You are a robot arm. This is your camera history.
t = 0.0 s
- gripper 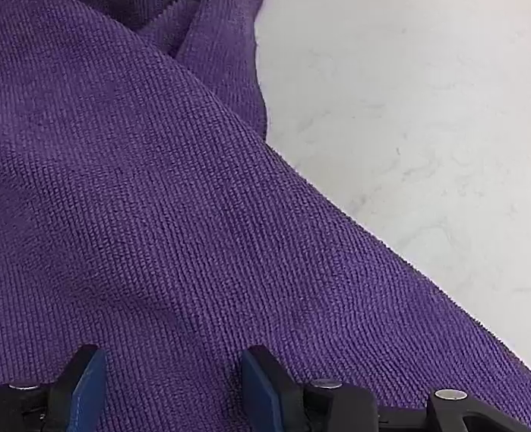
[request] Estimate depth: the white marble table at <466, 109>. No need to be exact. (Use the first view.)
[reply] The camera sees the white marble table at <466, 109> at a depth of 24 cm.
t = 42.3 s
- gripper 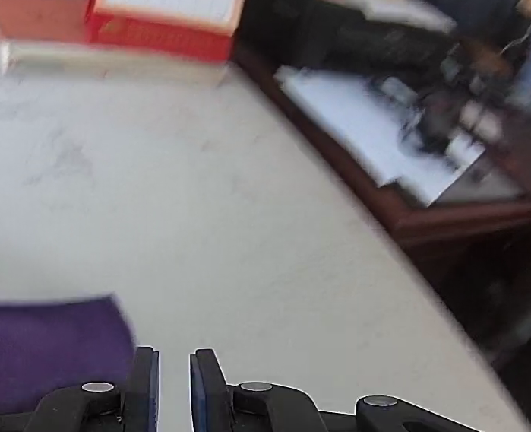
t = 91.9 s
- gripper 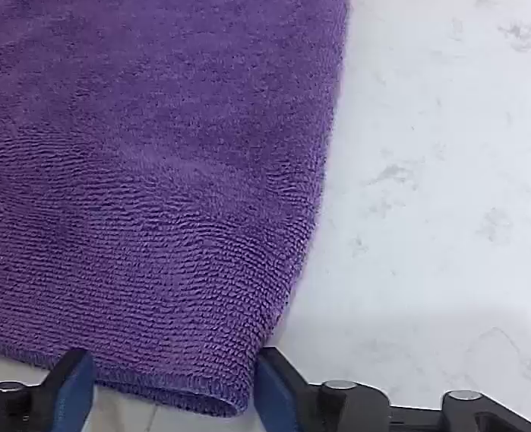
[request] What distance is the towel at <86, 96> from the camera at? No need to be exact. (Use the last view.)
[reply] The towel at <86, 96> appears at a camera distance of 22 cm.
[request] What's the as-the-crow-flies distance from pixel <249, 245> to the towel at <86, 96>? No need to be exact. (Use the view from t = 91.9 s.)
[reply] The actual distance between pixel <249, 245> and the towel at <86, 96> is close to 10 cm.
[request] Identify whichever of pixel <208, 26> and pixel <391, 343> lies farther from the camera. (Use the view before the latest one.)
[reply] Between pixel <208, 26> and pixel <391, 343>, the one lying at greater depth is pixel <208, 26>.
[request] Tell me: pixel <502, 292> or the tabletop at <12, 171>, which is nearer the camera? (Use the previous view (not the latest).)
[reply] Looking at pixel <502, 292> and the tabletop at <12, 171>, what sits nearer the lens is the tabletop at <12, 171>.
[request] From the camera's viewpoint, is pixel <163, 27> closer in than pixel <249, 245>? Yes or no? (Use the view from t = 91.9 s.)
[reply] No
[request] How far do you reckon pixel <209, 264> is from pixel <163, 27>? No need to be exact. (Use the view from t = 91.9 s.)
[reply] distance from pixel <209, 264> to pixel <163, 27> is roughly 12 cm
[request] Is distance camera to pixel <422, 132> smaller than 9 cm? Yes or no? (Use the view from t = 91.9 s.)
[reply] No
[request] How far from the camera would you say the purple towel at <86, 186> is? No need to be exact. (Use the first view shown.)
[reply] Relative to the camera, the purple towel at <86, 186> sits at a depth of 17 cm.
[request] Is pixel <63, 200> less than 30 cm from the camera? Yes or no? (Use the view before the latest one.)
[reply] No
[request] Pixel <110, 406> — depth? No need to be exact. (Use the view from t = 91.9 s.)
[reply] Pixel <110, 406> is at a depth of 17 cm.
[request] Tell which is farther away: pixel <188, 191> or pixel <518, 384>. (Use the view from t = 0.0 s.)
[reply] In terms of distance to the camera, between pixel <188, 191> and pixel <518, 384> the larger belongs to pixel <188, 191>.
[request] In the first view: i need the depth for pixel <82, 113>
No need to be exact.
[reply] The estimated depth of pixel <82, 113> from the camera is 19 cm.
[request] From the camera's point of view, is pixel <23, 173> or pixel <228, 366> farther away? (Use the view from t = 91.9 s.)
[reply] Between pixel <23, 173> and pixel <228, 366>, the one that lies farther from the camera is pixel <23, 173>.
